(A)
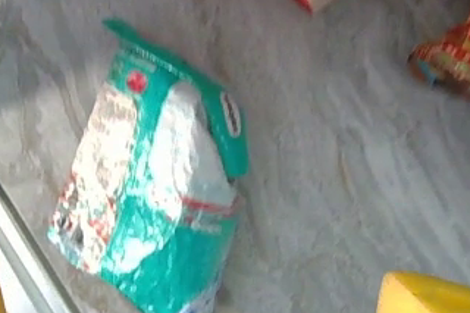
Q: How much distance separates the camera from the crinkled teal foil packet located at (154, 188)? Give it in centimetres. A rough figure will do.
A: 30
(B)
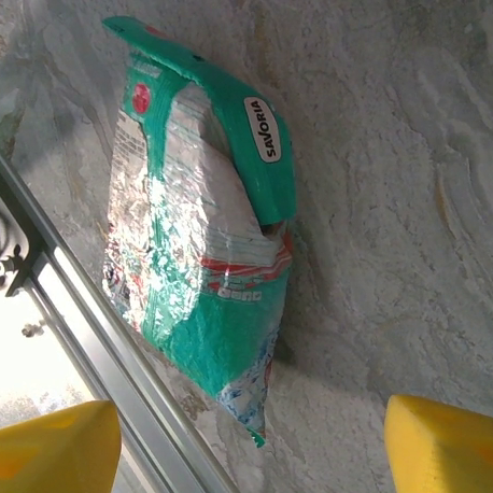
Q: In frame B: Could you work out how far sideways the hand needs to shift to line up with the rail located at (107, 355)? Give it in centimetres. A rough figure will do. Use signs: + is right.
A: -9
